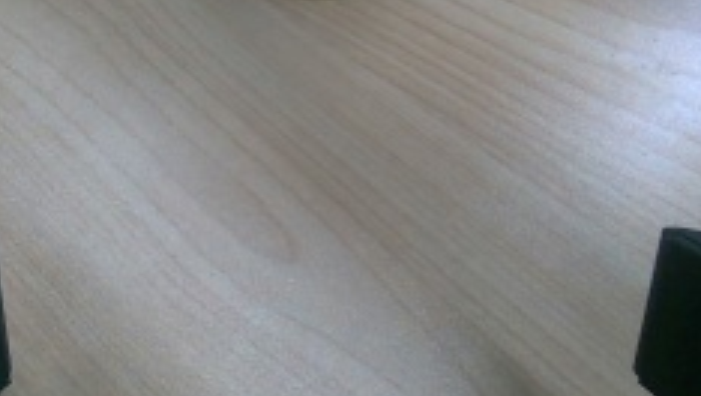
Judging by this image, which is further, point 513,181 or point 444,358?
point 513,181

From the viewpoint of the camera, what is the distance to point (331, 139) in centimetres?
13.7

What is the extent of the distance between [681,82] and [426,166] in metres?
0.072

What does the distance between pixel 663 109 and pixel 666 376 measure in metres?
0.088

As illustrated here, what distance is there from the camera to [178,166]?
126 millimetres

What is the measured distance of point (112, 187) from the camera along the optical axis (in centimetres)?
12.1

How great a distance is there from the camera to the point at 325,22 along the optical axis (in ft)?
0.512

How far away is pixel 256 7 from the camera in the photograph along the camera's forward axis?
15.5 centimetres

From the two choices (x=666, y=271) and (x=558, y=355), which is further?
(x=558, y=355)

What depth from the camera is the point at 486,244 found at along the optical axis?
13.0 centimetres

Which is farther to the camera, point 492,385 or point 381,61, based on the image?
point 381,61

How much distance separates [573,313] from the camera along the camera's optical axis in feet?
0.413

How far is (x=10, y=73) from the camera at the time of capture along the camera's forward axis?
13.1 centimetres

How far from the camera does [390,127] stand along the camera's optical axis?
142 millimetres

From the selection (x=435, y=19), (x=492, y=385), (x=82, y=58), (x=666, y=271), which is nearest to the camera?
(x=666, y=271)

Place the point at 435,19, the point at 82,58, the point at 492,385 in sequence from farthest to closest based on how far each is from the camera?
the point at 435,19 → the point at 82,58 → the point at 492,385

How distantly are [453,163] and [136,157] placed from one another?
0.065m

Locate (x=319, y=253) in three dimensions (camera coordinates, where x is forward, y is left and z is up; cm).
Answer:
(12.2, 0.6, -1.0)

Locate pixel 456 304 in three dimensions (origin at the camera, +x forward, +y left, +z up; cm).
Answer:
(12.2, -1.9, -1.9)

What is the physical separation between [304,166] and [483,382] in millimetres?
53

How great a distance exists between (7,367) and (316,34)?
10.0 cm

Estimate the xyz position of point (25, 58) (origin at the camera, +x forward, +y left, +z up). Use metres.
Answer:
(0.134, 0.071, 0.030)

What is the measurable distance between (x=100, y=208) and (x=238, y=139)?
3.1cm
